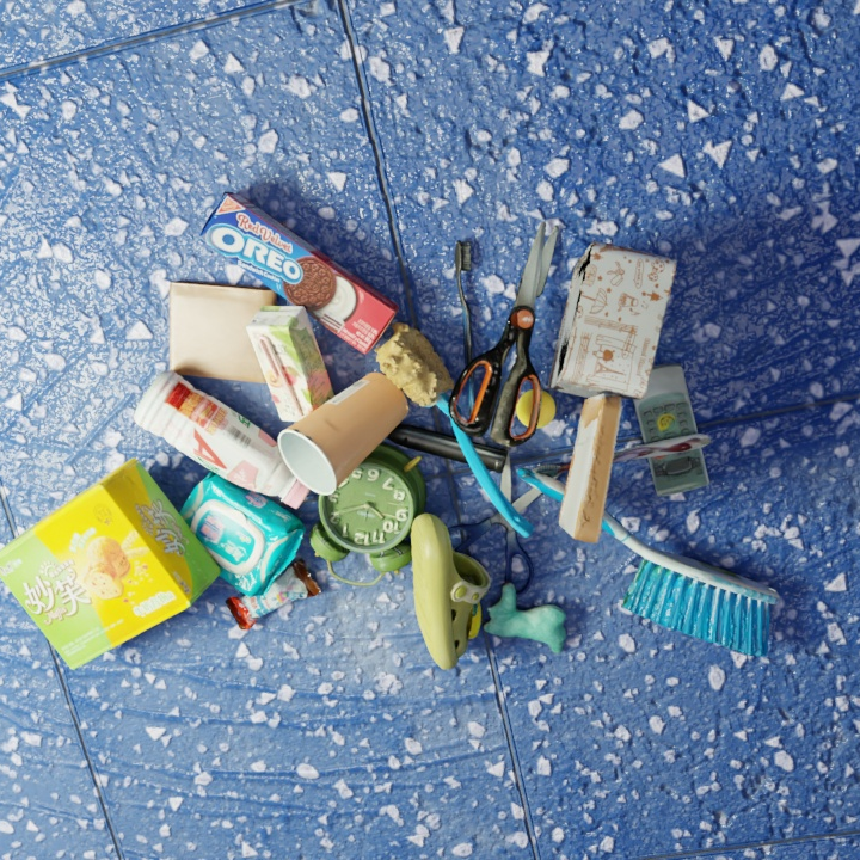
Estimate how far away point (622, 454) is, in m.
1.116
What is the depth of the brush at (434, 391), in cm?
110.7
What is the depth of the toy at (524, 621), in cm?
118.7
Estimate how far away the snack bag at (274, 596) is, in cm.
121.6
